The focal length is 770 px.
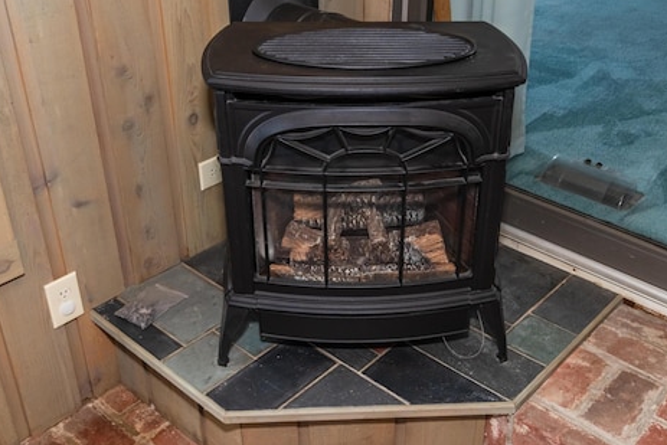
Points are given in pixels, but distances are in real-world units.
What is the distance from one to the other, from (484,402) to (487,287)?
26 centimetres

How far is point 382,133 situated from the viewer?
1.56 metres

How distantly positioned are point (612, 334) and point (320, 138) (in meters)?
1.02

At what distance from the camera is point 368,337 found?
5.92ft

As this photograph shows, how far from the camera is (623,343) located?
2.03 m

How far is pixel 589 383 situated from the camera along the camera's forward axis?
1.90 m

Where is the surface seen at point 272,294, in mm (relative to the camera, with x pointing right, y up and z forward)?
(-138, -164, 1775)

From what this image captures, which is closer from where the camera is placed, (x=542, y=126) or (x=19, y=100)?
(x=19, y=100)

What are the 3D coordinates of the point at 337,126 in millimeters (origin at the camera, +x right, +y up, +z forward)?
(9, 192, 1535)

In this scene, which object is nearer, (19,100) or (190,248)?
(19,100)

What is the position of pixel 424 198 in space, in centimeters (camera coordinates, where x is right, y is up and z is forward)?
(20, 5, 173)

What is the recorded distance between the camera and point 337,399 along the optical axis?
5.79 ft

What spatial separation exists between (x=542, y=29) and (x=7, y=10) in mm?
1378

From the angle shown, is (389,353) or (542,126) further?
(542,126)

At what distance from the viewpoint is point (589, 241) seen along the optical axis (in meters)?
2.20

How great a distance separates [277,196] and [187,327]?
49 centimetres

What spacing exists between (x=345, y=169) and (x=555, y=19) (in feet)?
2.94

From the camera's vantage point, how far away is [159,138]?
201cm

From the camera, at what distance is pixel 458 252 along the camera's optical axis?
69.8 inches

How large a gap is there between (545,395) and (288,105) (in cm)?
94

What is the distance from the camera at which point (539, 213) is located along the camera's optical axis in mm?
2283
